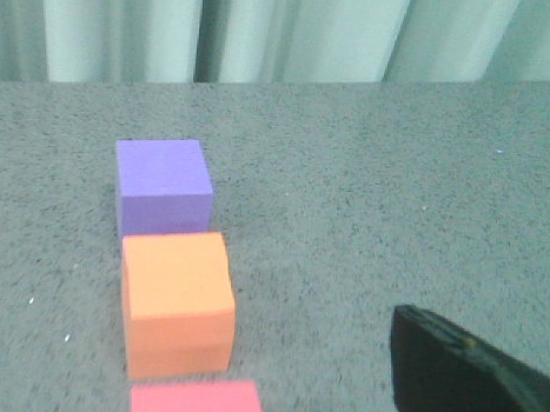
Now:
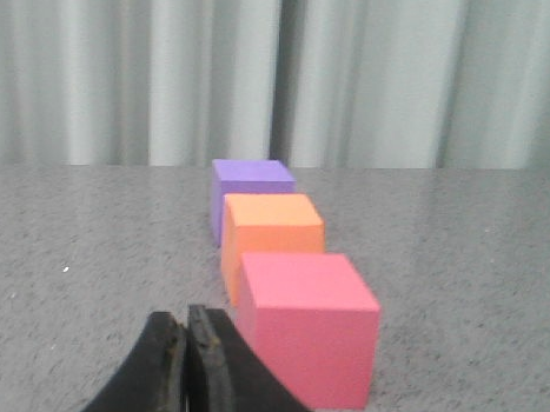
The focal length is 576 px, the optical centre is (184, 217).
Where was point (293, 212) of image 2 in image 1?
[202, 285]
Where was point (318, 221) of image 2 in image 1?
[229, 309]
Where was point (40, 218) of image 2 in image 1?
out of view
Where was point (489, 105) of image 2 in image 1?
[456, 8]
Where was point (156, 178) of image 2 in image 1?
[53, 113]
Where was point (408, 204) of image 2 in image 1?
[345, 161]
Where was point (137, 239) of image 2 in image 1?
[21, 249]
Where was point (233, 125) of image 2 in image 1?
[151, 33]
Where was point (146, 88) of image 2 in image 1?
out of view
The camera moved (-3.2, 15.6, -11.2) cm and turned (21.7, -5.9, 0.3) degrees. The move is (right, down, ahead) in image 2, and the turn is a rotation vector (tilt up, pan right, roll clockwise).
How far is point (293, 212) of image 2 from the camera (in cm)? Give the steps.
Same point in image 1: (202, 285)
Lens distortion: small
Corrected for the turn = (202, 285) rotated by (-21.7, 5.9, -0.3) degrees = (270, 531)
Disparity in y = 531 - 212 = 319 px
Pixels from centre = 531 - 217 = 314 px
Depth = (focal length × move down - pixels from centre × move ahead) / disparity = (576 × 15.6 - 314 × (-11.2)) / 319 = (8985.6 - (-3516.8)) / 319 = 12502.4 / 319 = 39.2 cm
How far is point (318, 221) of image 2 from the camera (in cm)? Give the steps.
Same point in image 1: (229, 309)
Lens distortion: small
Corrected for the turn = (229, 309) rotated by (-21.7, 5.9, -0.3) degrees = (303, 563)
Disparity in y = 563 - 221 = 342 px
Pixels from centre = 563 - 217 = 346 px
Depth = (focal length × move down - pixels from centre × move ahead) / disparity = (576 × 15.6 - 346 × (-11.2)) / 342 = (8985.6 - (-3875.2)) / 342 = 12860.8 / 342 = 37.6 cm
